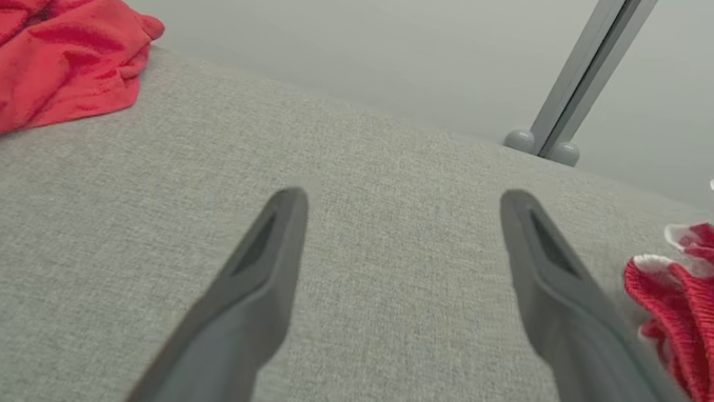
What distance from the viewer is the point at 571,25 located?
0.588 m

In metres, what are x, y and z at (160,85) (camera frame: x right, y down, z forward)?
(-0.133, -0.079, 0.361)

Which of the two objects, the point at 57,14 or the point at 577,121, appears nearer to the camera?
the point at 57,14

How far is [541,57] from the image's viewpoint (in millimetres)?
620

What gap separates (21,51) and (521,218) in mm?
309

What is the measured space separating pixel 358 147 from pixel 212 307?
10.97 inches

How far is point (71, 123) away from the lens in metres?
0.303

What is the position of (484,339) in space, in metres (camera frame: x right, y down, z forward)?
(0.061, 0.066, 0.243)

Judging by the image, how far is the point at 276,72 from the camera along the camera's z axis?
706 mm

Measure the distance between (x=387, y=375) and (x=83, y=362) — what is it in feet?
0.376

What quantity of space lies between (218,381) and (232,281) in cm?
1.7

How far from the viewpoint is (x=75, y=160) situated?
28.0 cm

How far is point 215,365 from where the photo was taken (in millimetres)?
72

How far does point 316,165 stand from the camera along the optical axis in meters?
0.320

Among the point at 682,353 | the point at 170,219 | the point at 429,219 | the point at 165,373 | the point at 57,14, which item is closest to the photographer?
the point at 165,373

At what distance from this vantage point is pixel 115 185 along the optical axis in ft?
0.891

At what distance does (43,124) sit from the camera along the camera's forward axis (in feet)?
0.972

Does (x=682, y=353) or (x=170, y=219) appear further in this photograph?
(x=170, y=219)

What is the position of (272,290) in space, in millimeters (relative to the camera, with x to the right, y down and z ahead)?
(-13, 14, 83)

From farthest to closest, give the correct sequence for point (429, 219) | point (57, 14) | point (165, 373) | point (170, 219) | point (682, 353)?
point (57, 14) → point (429, 219) → point (170, 219) → point (682, 353) → point (165, 373)

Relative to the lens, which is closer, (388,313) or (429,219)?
(388,313)

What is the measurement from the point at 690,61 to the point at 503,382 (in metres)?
0.568

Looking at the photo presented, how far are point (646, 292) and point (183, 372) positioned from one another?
0.244 m
